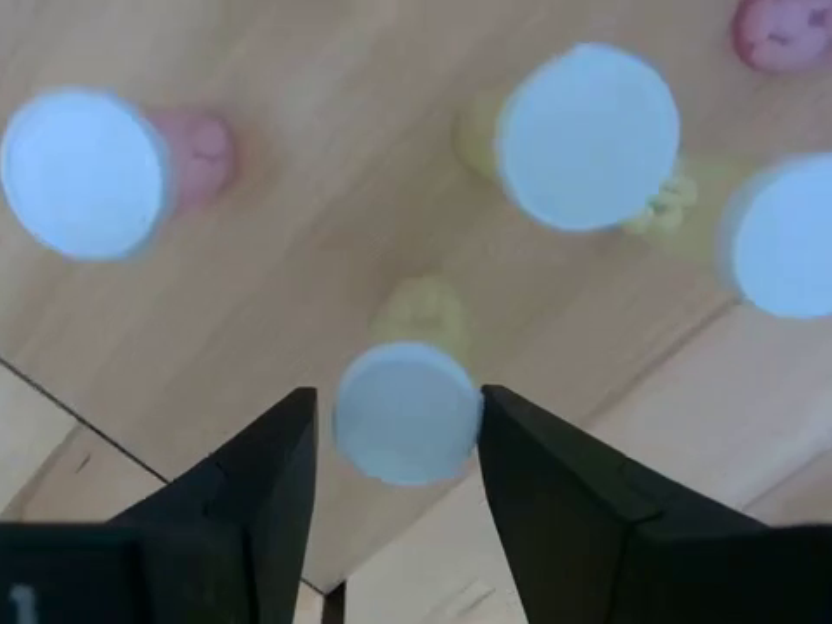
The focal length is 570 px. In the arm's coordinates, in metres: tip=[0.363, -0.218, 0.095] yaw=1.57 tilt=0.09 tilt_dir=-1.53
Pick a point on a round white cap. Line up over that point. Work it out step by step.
Round white cap: pixel (406, 415)
Going straight down, the gripper lands at: (403, 413)
Gap right in the picture ≈ 0.000 m
Gap up in the picture ≈ 0.007 m
Picture right, in the arm's axes = (cos(yaw), sin(yaw)) = (cos(1.57), sin(1.57)) = (0.001, 1.000)
Picture up, in the arm's axes = (-sin(yaw), cos(yaw)) = (-1.000, 0.001)
Move = gap right × picture right + gap up × picture up = 0.000 × (0.001, 1.000) + 0.007 × (-1.000, 0.001) = (-0.007, 0.000) m
New position = tip + move = (0.363, -0.218) + (-0.007, 0.000) = (0.356, -0.218) m
Distance to move = √((-0.007)² + 0.000²) = 0.007 m
Lined up already (within 0.02 m)? 0.007 < 0.02, so yes
